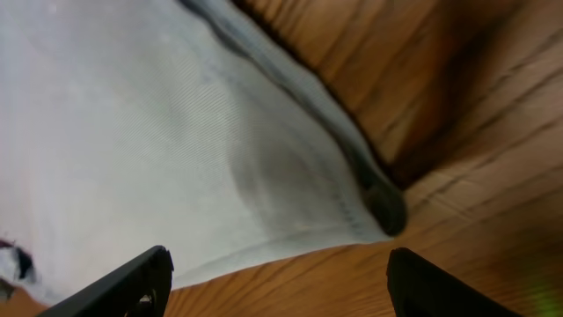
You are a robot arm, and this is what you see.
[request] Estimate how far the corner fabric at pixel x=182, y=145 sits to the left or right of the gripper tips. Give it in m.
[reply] Left: 0.044m.
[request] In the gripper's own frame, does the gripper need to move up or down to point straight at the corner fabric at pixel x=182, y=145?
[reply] Up.
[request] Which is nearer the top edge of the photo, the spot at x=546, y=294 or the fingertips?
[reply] The fingertips.
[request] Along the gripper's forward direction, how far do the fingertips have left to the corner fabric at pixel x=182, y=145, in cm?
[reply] 4.8cm.
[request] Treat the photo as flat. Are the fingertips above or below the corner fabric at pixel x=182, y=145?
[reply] Below.
